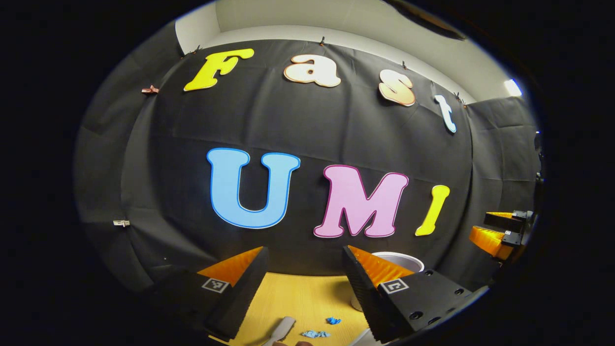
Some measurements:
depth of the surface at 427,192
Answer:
52.2 centimetres.
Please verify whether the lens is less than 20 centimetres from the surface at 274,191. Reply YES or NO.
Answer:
NO.
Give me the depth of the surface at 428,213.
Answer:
52.6 centimetres.
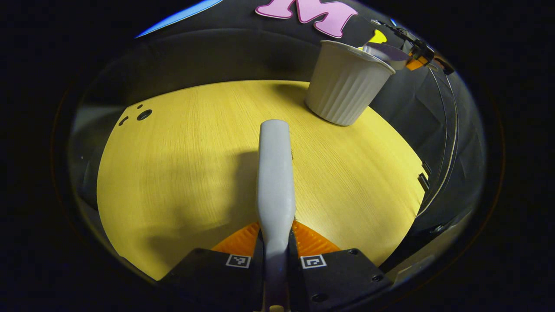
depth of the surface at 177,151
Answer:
20.2 centimetres.
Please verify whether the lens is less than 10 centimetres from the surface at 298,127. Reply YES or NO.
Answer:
NO.
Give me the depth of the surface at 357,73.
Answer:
19.5 centimetres.
